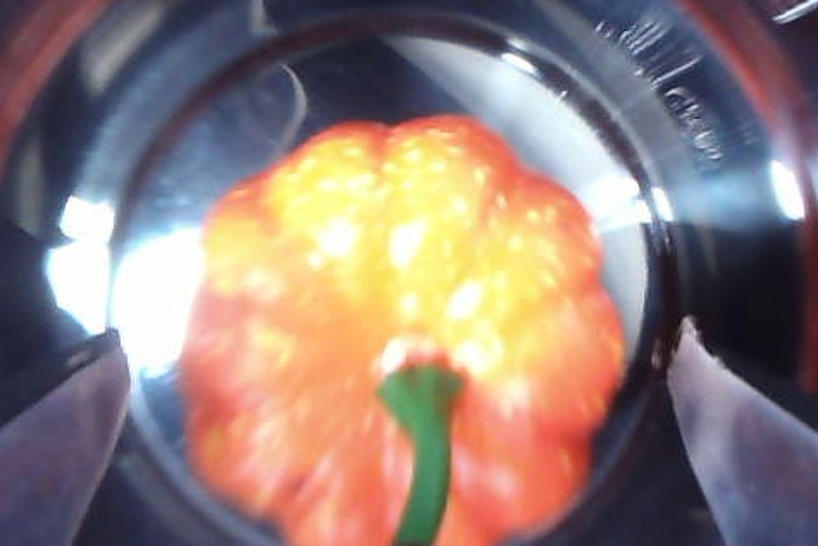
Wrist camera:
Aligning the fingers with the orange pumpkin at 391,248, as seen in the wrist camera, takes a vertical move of 2.3 cm up.
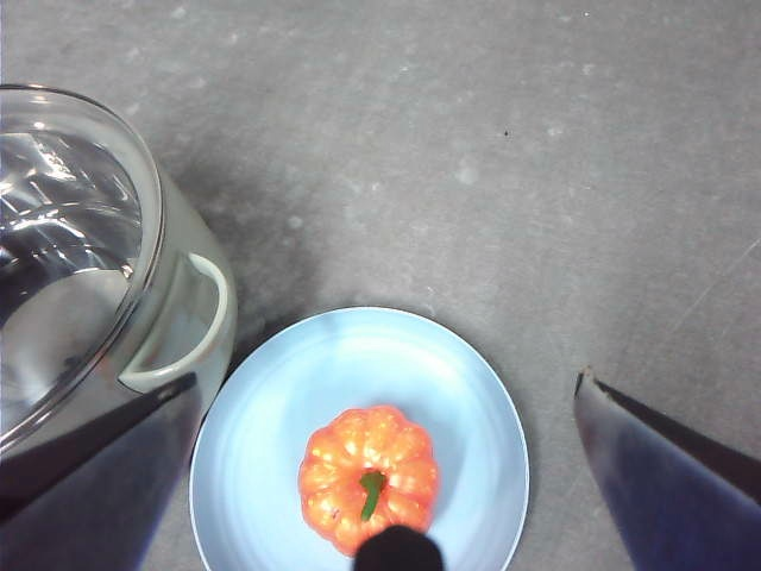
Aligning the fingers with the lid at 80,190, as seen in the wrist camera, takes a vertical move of 0.2 cm up.
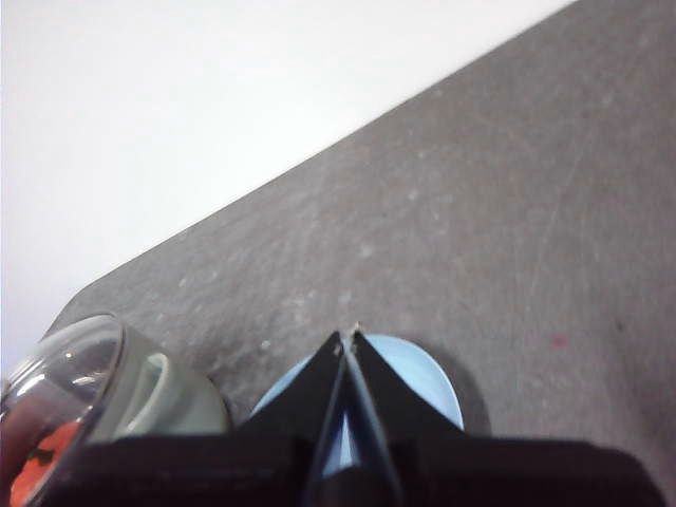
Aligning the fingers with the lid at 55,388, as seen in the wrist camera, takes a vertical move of 20.9 cm down.
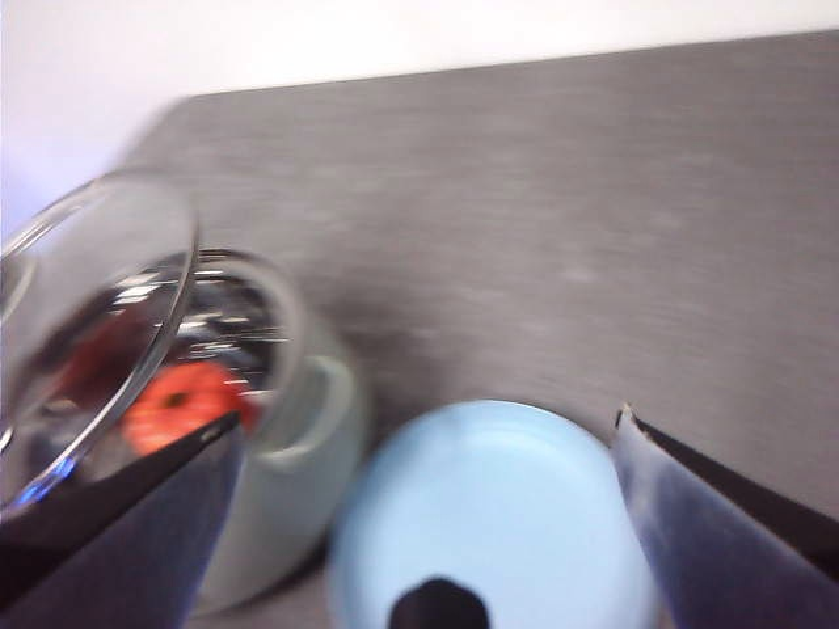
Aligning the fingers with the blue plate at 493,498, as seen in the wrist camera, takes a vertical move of 19.1 cm down.
